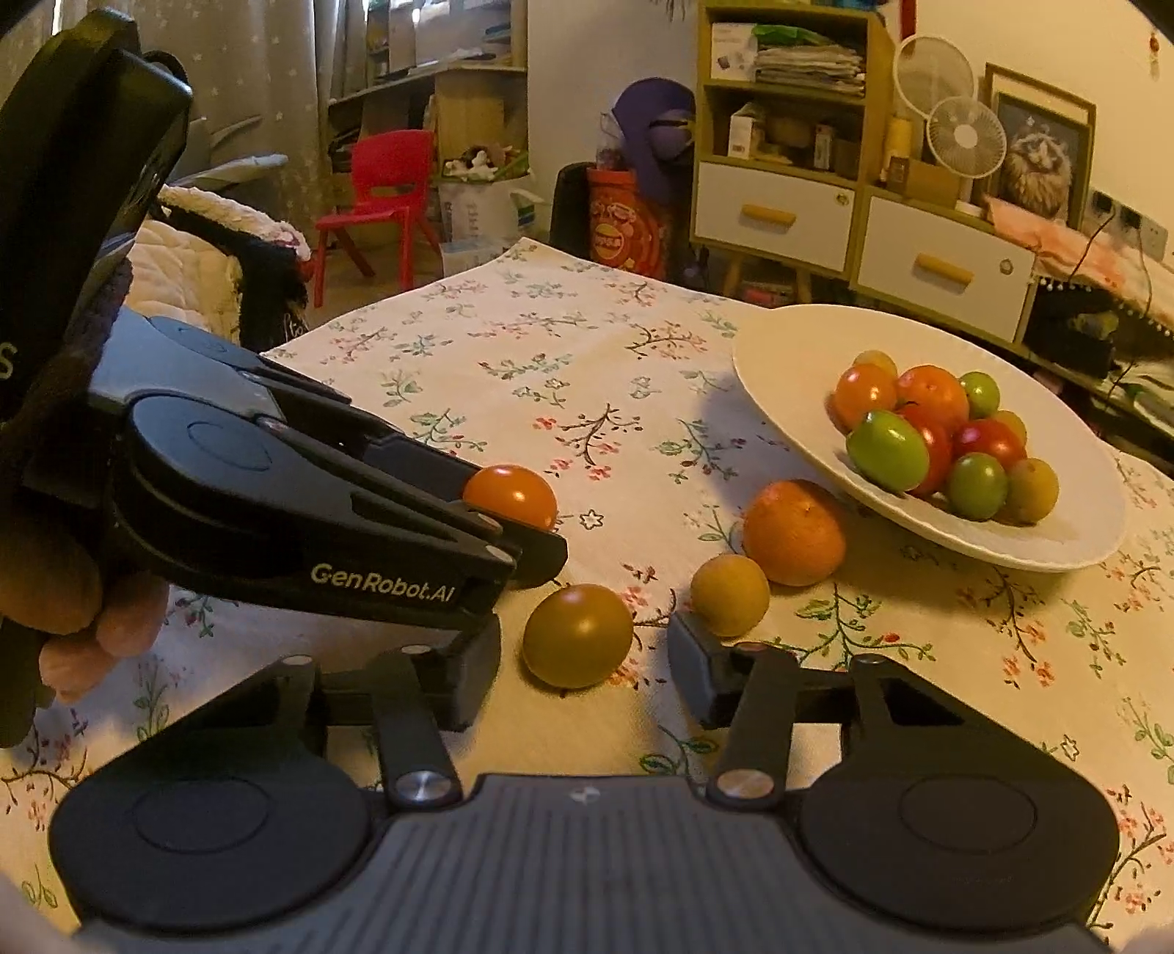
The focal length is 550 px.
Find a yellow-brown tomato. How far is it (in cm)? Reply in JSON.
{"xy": [578, 635], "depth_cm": 14.3}
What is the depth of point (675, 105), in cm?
106.8
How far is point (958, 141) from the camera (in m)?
0.747
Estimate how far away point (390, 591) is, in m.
0.096
